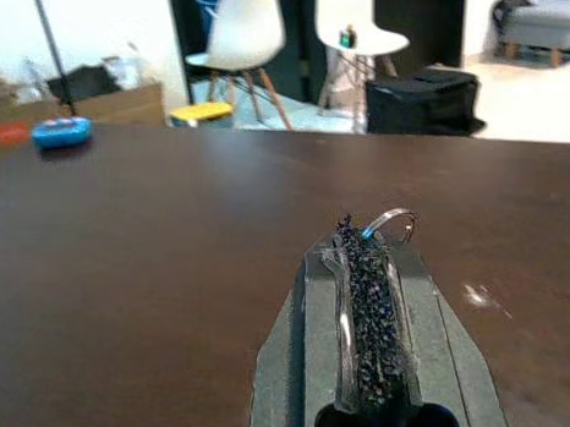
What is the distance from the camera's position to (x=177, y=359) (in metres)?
0.295

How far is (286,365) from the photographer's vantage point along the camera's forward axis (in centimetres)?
7.3

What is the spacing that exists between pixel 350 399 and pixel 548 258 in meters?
0.321

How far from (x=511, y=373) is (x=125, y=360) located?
8.51 inches

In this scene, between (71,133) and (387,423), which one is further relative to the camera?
(71,133)

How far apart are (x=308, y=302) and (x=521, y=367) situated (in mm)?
227

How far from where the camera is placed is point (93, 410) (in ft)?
0.882

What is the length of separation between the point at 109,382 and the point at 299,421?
25.0 cm

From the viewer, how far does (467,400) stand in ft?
0.223

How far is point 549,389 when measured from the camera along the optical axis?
0.810ft

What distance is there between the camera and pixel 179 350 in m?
0.301

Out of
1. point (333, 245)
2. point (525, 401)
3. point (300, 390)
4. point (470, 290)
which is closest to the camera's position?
point (300, 390)

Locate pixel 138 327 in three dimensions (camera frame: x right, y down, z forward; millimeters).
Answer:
(-93, 72, 324)

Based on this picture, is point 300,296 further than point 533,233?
No

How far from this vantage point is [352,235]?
0.314ft

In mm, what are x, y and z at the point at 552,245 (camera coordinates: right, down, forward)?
(193, 23, 352)

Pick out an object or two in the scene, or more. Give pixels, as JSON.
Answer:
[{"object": "thin metal key ring", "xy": [393, 224]}]

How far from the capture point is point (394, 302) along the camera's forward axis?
0.080 metres
